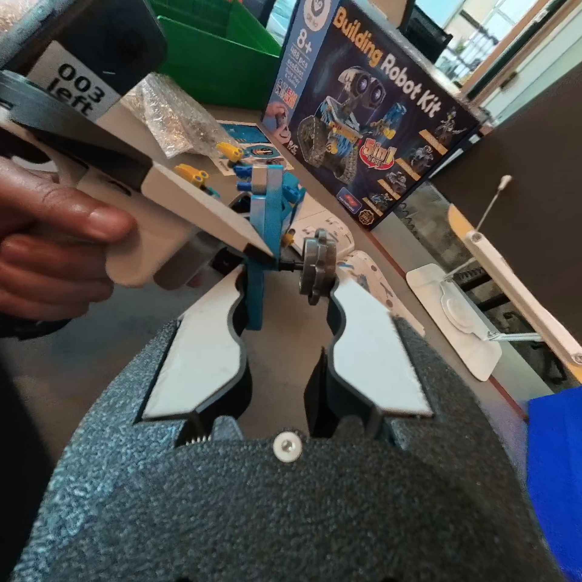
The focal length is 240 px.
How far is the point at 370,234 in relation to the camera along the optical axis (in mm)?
495

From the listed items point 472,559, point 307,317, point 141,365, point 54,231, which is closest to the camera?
point 472,559

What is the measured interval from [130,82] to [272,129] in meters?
0.40

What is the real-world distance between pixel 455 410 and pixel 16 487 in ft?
0.71

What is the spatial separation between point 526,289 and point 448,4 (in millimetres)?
4307

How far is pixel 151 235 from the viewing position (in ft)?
0.39

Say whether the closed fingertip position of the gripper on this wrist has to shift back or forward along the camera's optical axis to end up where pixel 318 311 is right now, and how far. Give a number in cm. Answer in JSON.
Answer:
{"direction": "forward", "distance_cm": 17.2}

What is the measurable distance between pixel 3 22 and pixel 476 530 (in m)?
0.55

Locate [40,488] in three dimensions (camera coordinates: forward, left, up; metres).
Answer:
(0.138, 0.141, -0.112)

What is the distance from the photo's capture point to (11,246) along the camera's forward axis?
0.391ft

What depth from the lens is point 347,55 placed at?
1.187ft

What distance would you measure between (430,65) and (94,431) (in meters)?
0.51

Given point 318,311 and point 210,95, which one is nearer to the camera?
point 318,311

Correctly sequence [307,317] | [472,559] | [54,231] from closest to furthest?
1. [472,559]
2. [54,231]
3. [307,317]

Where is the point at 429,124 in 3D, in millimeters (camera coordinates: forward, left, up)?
(348, -198, 237)

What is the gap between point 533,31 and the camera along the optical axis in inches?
36.52

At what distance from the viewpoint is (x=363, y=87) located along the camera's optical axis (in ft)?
1.22

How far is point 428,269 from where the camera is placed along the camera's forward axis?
0.53 meters

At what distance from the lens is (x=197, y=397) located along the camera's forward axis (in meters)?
0.07

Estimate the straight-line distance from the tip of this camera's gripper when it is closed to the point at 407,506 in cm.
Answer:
12.3

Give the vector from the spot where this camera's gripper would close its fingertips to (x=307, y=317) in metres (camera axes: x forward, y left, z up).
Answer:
(0.158, -0.022, -0.049)

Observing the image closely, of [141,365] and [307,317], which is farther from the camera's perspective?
[307,317]

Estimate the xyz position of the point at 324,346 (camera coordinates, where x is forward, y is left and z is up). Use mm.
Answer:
(301, -42, -68)

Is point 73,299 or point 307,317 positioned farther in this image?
point 307,317

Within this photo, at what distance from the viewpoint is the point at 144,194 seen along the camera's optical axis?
104 millimetres

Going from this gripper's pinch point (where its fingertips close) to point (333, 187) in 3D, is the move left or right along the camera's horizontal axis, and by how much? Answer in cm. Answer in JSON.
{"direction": "right", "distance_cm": 8.7}

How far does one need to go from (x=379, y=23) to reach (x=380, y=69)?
1.91 inches
